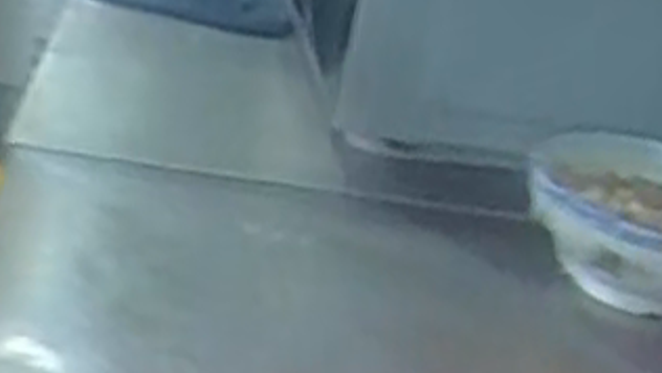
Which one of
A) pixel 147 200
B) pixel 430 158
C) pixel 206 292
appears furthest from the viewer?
pixel 430 158

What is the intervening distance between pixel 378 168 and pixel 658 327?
31.2 centimetres

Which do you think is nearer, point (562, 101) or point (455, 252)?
point (455, 252)

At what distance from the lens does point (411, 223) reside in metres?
1.178

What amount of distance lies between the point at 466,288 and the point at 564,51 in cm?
28.3

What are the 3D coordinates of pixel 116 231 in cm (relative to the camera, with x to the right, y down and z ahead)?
(-16.8, 3.5, 107.0)

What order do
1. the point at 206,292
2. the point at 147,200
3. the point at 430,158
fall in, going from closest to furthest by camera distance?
the point at 206,292
the point at 147,200
the point at 430,158

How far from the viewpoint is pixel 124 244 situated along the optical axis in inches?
40.58

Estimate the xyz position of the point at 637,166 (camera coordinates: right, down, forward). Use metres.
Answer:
(0.250, -0.016, 1.111)

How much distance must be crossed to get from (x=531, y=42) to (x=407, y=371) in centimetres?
37.7

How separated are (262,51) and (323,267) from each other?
530mm

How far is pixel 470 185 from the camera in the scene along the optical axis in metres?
1.218

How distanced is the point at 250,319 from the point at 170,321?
0.330ft

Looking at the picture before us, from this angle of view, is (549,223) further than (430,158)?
No

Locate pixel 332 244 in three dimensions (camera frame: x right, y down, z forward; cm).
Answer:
(0.1, 4.9, 116.1)

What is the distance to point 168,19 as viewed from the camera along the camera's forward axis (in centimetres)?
167.1

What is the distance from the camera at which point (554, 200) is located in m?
1.057

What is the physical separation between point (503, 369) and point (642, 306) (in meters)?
0.118

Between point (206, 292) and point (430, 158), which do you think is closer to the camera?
point (206, 292)

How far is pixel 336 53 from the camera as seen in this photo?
1.476 meters

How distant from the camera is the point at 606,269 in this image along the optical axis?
1056 millimetres

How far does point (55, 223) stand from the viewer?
1.097 metres

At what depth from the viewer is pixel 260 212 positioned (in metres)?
1.168
